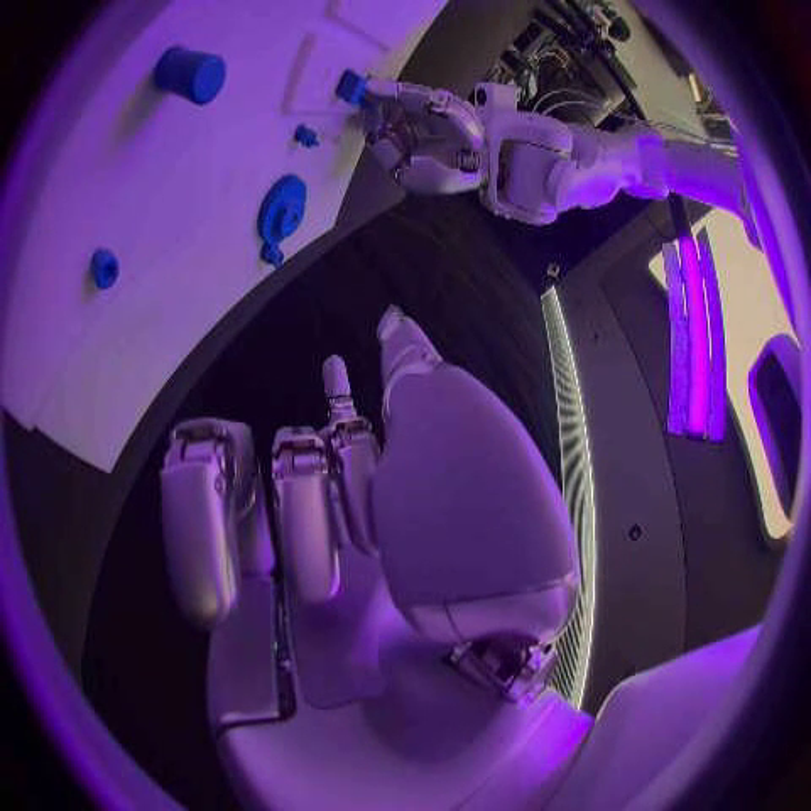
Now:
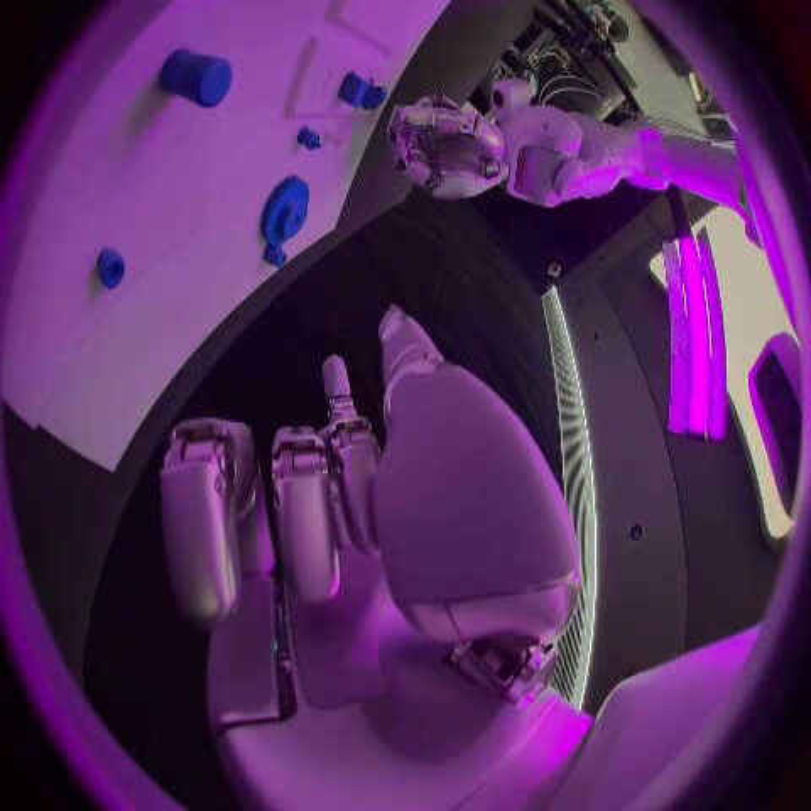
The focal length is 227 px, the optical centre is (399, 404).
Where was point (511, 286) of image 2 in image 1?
[509, 286]
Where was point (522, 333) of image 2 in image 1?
[521, 333]
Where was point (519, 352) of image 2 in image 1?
[518, 352]
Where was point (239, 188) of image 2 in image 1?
[235, 186]
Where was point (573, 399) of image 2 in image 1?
[571, 396]
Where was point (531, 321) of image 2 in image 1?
[530, 322]
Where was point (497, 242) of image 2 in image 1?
[496, 242]
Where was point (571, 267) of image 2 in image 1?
[570, 268]
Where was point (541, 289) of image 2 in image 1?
[540, 290]
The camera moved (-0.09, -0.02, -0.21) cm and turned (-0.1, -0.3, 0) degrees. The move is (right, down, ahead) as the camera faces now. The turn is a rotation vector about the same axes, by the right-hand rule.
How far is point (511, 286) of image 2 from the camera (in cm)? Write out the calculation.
In image 1: (509, 286)
Lens distortion: too large to triangulate
Estimated depth: about 182.6 cm
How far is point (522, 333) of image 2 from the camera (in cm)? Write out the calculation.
In image 1: (521, 333)
Lens distortion: too large to triangulate
Estimated depth: about 162.1 cm
